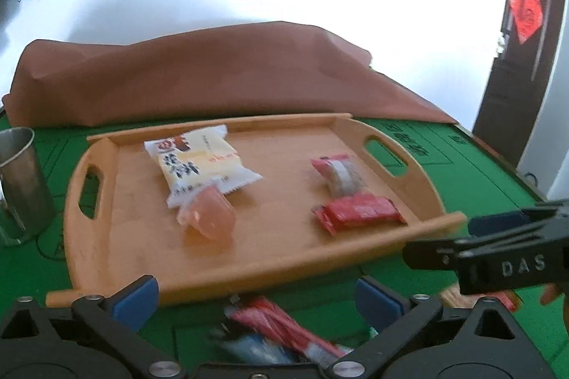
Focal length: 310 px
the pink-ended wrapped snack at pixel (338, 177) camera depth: 30.2 cm
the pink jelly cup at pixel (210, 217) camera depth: 24.5 cm
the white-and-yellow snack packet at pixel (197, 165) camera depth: 29.5 cm
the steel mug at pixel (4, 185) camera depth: 19.9 cm
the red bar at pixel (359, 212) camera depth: 27.1 cm
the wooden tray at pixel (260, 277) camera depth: 21.6 cm
